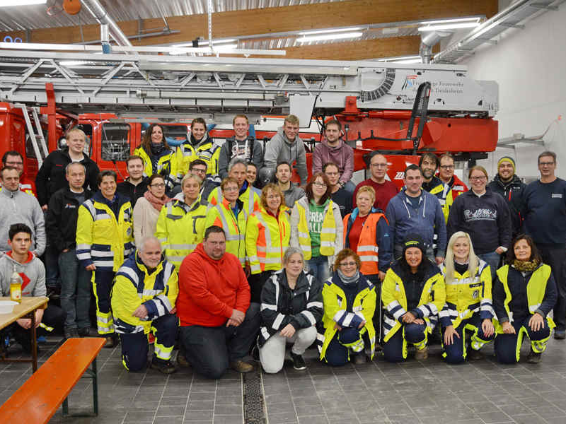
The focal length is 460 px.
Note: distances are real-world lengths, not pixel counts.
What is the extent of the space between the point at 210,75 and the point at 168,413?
4.60 meters

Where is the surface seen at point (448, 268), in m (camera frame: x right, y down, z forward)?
(1.75, 0.60, 4.86)

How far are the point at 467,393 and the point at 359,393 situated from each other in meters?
0.94

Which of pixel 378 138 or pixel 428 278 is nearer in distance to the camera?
pixel 428 278

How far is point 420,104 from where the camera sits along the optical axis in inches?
281

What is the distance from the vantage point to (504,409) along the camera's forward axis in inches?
146

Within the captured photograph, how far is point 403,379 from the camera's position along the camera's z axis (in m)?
4.35

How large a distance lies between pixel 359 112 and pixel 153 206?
3.59 metres

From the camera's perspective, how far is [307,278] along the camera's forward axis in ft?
15.2

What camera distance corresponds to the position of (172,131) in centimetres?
953

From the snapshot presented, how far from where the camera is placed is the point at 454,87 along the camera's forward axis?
23.8ft

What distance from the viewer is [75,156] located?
5.65 m

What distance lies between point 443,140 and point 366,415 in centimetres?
497

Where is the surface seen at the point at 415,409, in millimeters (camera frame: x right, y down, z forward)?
(1071, 1597, 3723)

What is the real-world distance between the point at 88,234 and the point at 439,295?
151 inches

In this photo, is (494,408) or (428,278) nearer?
(494,408)

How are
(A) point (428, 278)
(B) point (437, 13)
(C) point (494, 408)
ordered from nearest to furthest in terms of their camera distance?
(C) point (494, 408) → (A) point (428, 278) → (B) point (437, 13)

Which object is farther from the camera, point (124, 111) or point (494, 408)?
point (124, 111)

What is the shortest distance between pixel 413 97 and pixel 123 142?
220 inches

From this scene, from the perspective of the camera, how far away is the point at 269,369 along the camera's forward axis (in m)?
4.45

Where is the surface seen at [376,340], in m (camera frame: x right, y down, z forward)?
(1.06, 1.46, 5.23)

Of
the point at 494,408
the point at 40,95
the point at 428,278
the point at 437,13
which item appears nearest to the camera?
the point at 494,408

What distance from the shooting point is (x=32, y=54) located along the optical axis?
243 inches
